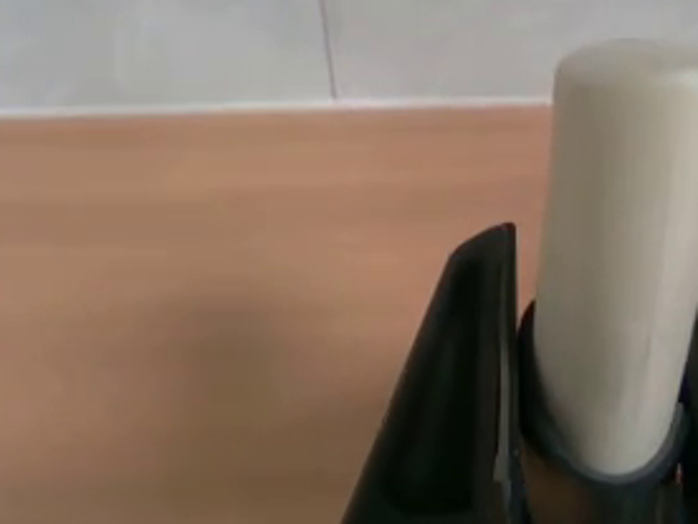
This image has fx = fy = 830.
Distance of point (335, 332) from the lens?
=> approximately 19.7 in
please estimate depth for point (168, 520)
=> approximately 16.8 in
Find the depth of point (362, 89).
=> approximately 26.0 in
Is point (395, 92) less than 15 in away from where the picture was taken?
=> no
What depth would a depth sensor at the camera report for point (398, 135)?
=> approximately 24.7 in
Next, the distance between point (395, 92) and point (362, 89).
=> approximately 1.0 in
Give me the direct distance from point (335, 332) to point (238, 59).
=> approximately 9.9 in
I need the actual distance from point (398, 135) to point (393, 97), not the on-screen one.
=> approximately 2.0 in
